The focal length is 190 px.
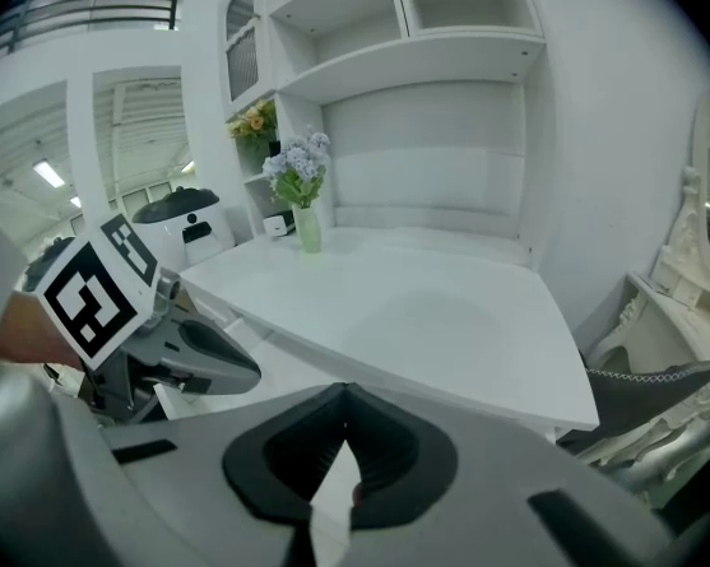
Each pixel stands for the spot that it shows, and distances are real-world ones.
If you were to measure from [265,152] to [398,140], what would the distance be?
1.680 ft

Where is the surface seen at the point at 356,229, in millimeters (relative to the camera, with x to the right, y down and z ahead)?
(6, -207, 730)

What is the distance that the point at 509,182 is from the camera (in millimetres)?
467

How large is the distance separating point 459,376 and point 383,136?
0.728 m

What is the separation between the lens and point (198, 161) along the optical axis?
114.8 centimetres

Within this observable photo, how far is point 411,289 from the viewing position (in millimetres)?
336

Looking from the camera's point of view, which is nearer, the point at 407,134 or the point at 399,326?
the point at 399,326

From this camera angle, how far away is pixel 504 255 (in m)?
0.429

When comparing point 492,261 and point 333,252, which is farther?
point 333,252

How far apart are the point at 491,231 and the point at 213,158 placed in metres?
1.682

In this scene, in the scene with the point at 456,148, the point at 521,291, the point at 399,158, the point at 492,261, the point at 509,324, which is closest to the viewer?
the point at 509,324

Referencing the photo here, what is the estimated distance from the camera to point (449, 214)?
23.43 inches

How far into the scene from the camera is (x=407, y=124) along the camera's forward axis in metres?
0.524

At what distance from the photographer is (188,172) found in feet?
13.213

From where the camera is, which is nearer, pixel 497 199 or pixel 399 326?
pixel 399 326

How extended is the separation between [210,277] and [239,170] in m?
0.459

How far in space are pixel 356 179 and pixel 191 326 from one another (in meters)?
0.729

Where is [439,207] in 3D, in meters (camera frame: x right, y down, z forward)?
(0.287, -0.261, 0.609)

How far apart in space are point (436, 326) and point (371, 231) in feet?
1.692

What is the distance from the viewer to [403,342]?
23.2 cm

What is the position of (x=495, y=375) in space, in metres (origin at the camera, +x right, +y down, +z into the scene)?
(0.156, 0.100, 0.174)

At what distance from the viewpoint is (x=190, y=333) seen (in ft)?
0.489

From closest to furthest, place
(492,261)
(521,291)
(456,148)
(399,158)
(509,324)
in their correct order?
(509,324) < (521,291) < (492,261) < (456,148) < (399,158)
